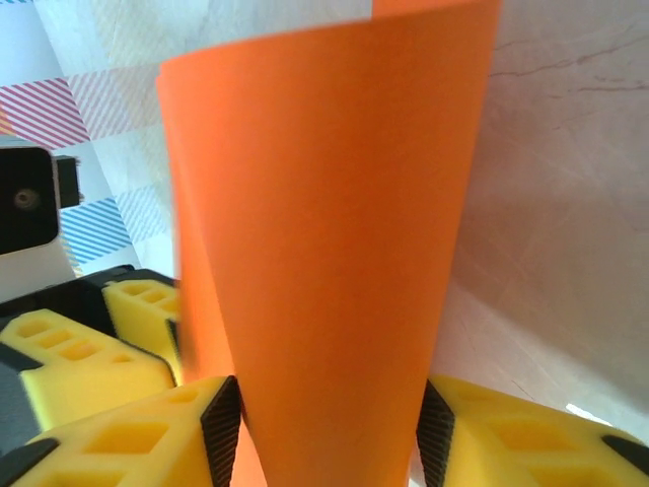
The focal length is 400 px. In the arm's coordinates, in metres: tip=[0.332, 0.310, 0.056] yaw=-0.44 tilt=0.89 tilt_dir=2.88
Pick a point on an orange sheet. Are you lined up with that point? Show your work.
Orange sheet: pixel (320, 142)
Where the gripper would land if it went straight down: (444, 308)
Error right in the picture ≈ 0.003 m
Error up in the picture ≈ 0.062 m
Picture right, in the arm's axes = (cos(yaw), sin(yaw)) = (cos(-0.44), sin(-0.44)) = (0.905, -0.426)
Picture up, in the arm's axes = (-sin(yaw), cos(yaw)) = (0.426, 0.905)
Move = error right × picture right + error up × picture up = 0.003 × (0.905, -0.426) + 0.062 × (0.426, 0.905) = (0.029, 0.055) m
Goal = tip + move = (0.332, 0.310) + (0.029, 0.055) = (0.361, 0.365) m
Length of the move = √(0.029² + 0.055²) = 0.062 m
Lined up (within 0.02 m)? 0.062 ≥ 0.02, so no
